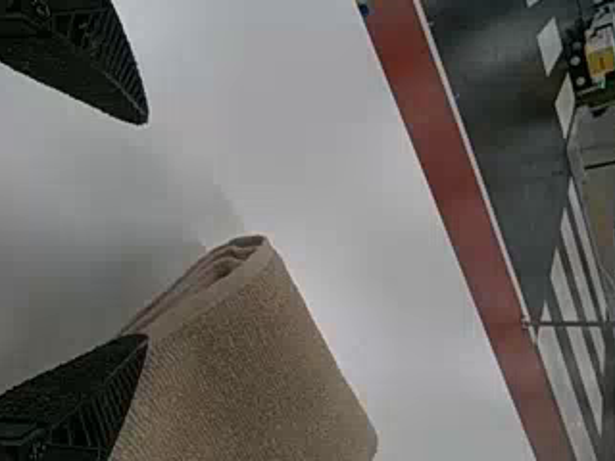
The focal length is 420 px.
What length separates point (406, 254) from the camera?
454 mm

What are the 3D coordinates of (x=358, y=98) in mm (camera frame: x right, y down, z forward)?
(53, -135, 427)

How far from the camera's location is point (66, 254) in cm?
20.9

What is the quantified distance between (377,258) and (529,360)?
3.430 m

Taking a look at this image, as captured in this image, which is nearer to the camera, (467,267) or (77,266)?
(77,266)

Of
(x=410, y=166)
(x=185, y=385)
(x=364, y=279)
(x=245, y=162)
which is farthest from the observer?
(x=410, y=166)

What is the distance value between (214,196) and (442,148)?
100.12 inches

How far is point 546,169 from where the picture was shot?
15.085ft

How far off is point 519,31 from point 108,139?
5.617 meters

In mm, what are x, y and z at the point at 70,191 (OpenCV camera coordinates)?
(-122, -20, 214)

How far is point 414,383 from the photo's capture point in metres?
0.428

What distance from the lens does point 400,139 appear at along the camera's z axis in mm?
481

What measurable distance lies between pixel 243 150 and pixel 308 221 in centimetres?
8.1

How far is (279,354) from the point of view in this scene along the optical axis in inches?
8.80

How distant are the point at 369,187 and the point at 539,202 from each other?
14.172ft

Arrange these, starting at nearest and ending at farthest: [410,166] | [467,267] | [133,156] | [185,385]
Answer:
[185,385]
[133,156]
[410,166]
[467,267]

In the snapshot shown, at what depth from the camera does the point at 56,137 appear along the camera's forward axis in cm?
21.3

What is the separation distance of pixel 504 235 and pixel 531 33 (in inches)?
136.56

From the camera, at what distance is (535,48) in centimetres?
514.9

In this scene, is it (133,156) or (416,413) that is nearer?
(133,156)

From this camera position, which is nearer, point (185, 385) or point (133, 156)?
point (185, 385)

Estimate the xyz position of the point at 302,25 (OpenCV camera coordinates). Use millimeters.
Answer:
(-4, -186, 376)

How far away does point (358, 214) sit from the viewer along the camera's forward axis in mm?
398
